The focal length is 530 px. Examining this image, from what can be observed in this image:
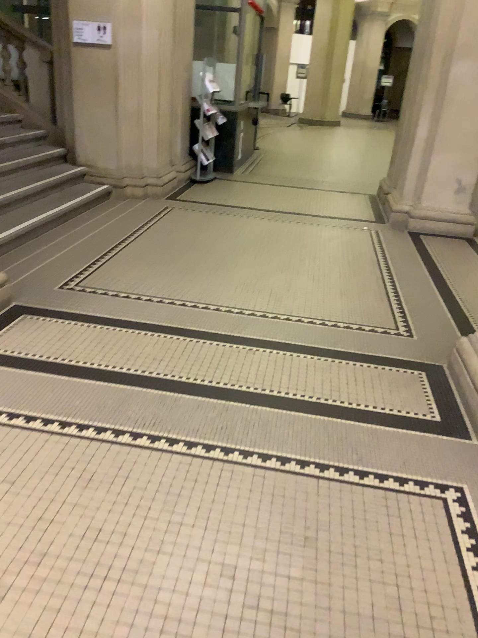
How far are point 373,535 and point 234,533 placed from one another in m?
0.50

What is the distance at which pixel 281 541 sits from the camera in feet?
6.01

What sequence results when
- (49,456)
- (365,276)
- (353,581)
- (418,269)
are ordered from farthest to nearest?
(418,269) > (365,276) > (49,456) > (353,581)

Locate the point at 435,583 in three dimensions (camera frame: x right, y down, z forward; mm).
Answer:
(645, 884, 1721)

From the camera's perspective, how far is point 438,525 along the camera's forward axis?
194 centimetres

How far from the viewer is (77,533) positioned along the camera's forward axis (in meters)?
1.78

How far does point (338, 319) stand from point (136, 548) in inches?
87.4

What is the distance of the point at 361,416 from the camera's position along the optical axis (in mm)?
2547

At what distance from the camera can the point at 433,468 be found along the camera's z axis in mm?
2236

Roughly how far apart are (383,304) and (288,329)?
94 cm

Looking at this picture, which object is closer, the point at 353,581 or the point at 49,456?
the point at 353,581

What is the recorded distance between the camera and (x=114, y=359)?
2.85 m

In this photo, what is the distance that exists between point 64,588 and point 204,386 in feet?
4.04

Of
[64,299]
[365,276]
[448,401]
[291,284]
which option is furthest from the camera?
[365,276]

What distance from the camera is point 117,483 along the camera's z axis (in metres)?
2.01

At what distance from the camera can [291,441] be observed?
2.34 m

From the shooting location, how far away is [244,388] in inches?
106

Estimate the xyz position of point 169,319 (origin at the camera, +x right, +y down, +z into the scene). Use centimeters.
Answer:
(-44, 4, 336)

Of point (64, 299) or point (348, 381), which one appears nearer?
point (348, 381)

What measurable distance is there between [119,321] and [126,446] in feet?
3.95

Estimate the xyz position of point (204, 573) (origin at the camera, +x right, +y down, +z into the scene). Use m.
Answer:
(-0.11, 0.84, 1.69)

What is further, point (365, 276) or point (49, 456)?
point (365, 276)

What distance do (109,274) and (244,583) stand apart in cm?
277
